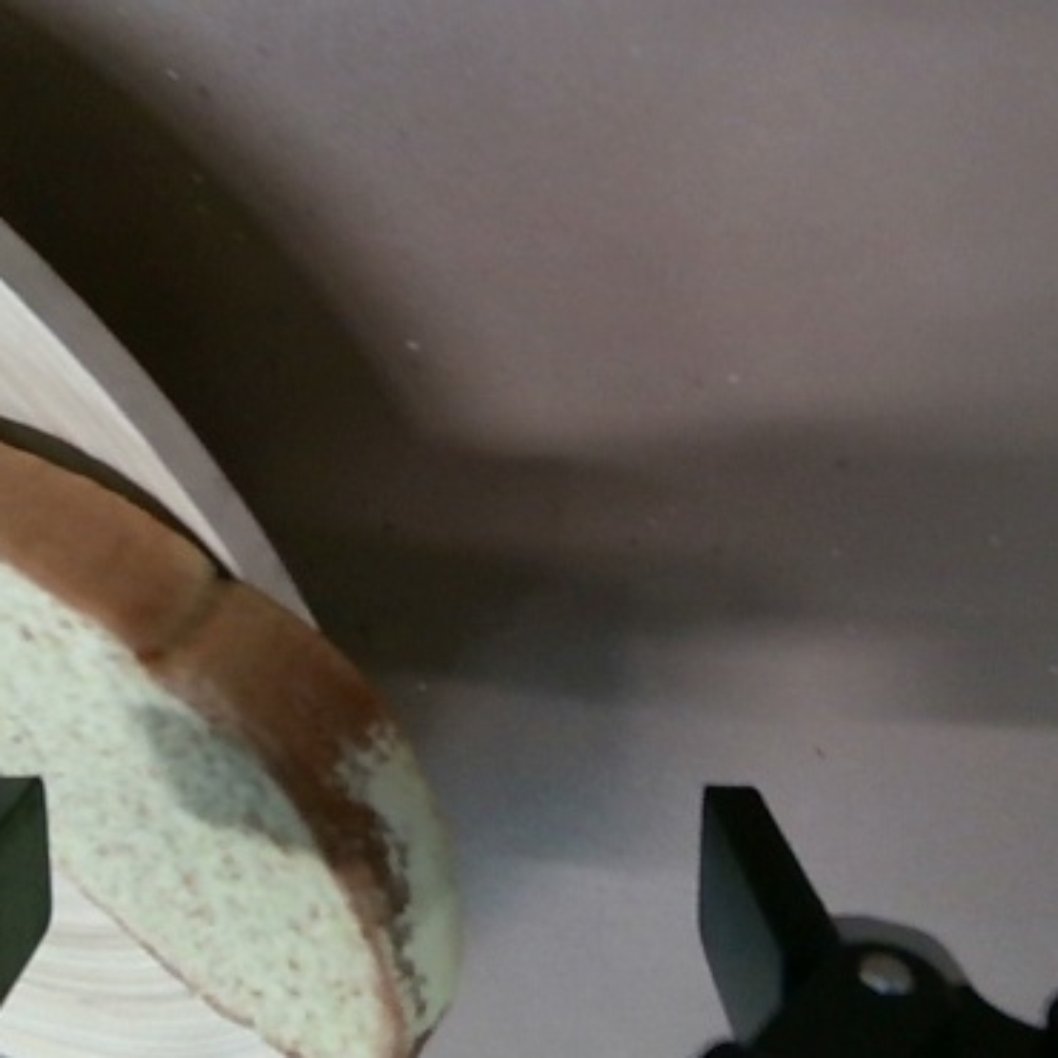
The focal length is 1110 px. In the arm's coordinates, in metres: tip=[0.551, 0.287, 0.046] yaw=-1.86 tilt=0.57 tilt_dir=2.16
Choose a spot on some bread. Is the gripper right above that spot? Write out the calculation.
Bread: at (241, 807)
Where the gripper would land: (383, 807)
Offset right in the image: about -0.015 m
Offset up in the image: about 0.010 m
Image right, in the arm's axes = (cos(yaw), sin(yaw)) = (cos(-1.86), sin(-1.86)) = (-0.285, -0.958)
Image up, in the arm's axes = (-sin(yaw), cos(yaw)) = (0.958, -0.285)
Move = offset right * image right + offset up * image up = -0.015 * (-0.285, -0.958) + 0.010 * (0.958, -0.285) = (0.014, 0.012) m
Goal = tip + move = (0.551, 0.287) + (0.014, 0.012) = (0.565, 0.299) m
Distance to move = sqrt(0.014^2 + 0.012^2) = 0.018 m
Lined up (within 0.02 m)? 0.018 < 0.02, so yes
